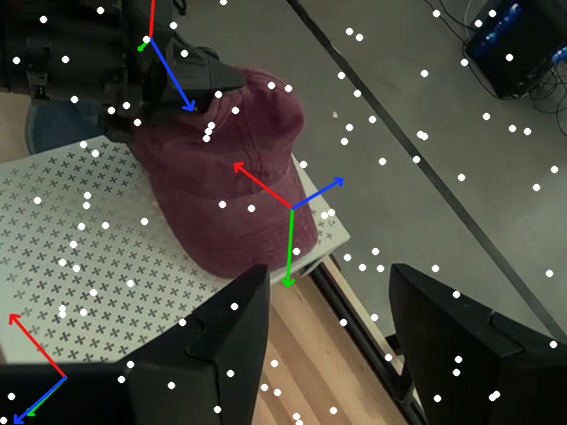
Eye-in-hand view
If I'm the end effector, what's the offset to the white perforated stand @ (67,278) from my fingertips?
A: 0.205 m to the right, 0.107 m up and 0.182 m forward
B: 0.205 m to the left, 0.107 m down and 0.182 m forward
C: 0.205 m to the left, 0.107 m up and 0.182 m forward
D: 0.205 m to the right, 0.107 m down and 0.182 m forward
B
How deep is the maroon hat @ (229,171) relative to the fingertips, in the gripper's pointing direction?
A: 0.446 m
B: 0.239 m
B
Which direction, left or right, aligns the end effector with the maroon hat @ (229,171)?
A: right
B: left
B
